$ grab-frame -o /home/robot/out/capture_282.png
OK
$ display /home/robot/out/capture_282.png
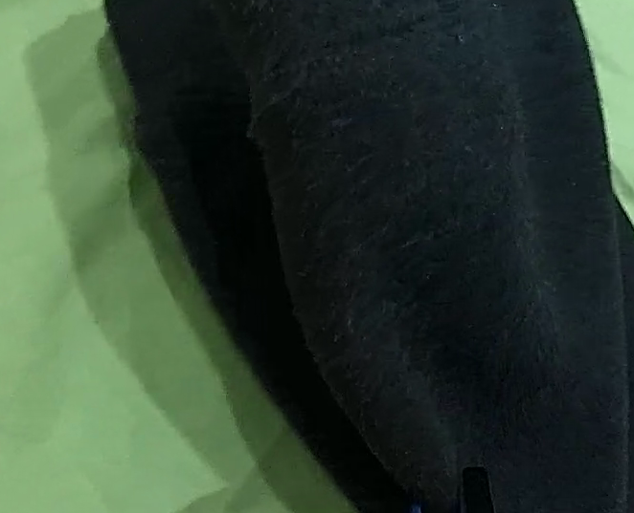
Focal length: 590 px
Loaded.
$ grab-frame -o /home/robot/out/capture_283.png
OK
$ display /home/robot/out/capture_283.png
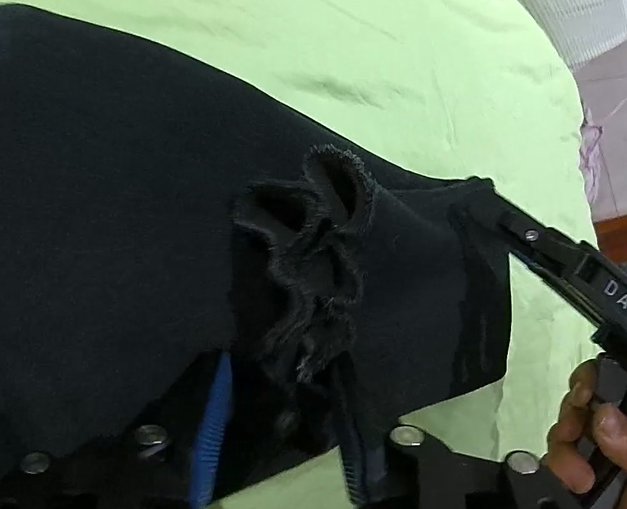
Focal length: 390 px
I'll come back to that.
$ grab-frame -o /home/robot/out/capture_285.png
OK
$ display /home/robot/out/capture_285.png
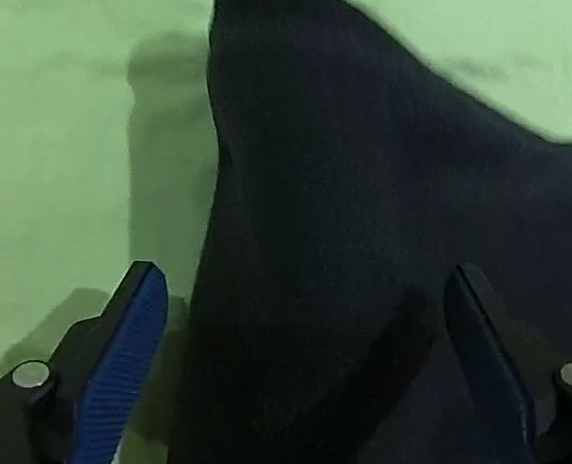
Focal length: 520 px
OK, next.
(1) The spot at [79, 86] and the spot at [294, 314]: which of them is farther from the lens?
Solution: The spot at [79, 86].
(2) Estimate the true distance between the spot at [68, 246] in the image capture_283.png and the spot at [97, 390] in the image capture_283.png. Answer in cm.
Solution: 4.3 cm.
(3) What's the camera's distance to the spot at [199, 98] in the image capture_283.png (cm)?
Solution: 12.7 cm.
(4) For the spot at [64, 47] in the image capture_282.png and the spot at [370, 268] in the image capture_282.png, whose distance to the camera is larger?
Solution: The spot at [64, 47] in the image capture_282.png.
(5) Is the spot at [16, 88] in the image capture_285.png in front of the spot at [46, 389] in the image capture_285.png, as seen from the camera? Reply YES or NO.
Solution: NO.
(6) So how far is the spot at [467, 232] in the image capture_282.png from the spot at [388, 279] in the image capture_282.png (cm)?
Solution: 1.9 cm.
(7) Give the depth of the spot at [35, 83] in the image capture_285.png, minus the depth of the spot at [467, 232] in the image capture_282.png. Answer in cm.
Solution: 2.5 cm.
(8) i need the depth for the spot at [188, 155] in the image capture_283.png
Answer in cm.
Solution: 12.3 cm.
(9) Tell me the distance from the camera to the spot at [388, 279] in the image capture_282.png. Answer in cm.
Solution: 11.1 cm.
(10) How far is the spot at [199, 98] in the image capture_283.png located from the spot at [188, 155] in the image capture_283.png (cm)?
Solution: 2.2 cm.
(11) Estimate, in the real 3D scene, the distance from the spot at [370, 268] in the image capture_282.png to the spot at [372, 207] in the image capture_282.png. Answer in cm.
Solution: 1.2 cm.
